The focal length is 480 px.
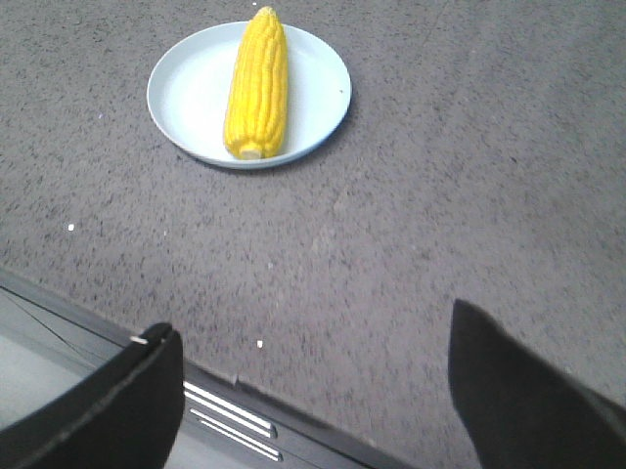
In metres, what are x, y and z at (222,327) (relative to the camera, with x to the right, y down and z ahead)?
(-0.061, 0.073, 0.338)

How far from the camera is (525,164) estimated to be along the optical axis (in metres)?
0.42

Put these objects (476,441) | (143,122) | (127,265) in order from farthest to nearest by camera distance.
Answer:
(143,122), (127,265), (476,441)

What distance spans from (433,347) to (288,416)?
0.11 metres

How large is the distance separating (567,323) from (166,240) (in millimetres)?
301

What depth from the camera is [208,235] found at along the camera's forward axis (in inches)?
14.83

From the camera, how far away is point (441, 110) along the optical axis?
45.5 centimetres

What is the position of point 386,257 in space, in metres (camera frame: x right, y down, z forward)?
(0.059, 0.026, 0.370)

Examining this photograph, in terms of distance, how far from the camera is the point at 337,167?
1.363 feet

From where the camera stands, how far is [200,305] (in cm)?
34.6

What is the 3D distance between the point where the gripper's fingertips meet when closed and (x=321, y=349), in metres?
0.22

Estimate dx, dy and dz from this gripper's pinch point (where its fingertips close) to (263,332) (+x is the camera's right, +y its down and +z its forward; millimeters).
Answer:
(-35, 45, 220)

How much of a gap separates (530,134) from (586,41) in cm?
16.3

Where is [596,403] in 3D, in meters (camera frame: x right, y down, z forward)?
(0.045, 0.028, 0.075)

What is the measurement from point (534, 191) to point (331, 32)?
26.3cm

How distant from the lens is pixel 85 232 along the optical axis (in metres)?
0.38

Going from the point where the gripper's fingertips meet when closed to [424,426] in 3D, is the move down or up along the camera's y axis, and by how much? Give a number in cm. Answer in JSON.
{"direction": "down", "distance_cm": 9.7}

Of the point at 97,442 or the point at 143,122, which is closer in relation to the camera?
the point at 97,442

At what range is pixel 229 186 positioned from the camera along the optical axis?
0.40 meters

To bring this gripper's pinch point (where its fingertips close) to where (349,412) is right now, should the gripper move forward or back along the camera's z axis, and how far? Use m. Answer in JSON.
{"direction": "forward", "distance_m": 0.193}

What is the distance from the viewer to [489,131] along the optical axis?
0.44 meters

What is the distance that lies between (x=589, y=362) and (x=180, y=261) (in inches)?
11.70

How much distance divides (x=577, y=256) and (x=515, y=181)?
0.08 metres

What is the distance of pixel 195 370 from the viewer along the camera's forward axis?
340 mm

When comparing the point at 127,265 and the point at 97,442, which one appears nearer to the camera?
the point at 97,442

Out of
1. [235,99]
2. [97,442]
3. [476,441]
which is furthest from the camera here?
[235,99]

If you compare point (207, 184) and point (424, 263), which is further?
point (207, 184)
